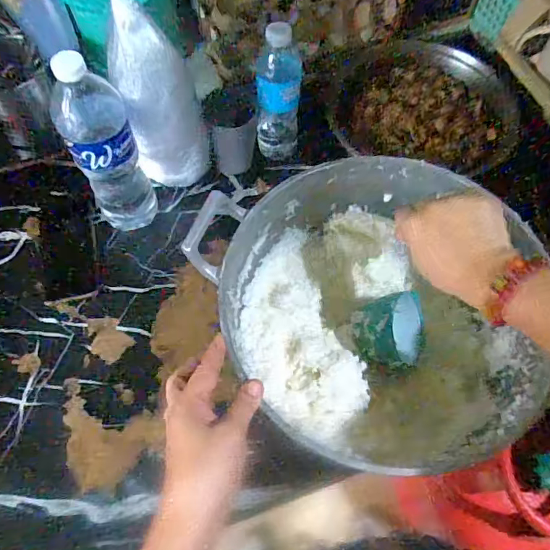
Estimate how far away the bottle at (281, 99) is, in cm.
68.2
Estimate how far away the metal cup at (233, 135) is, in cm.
71.2
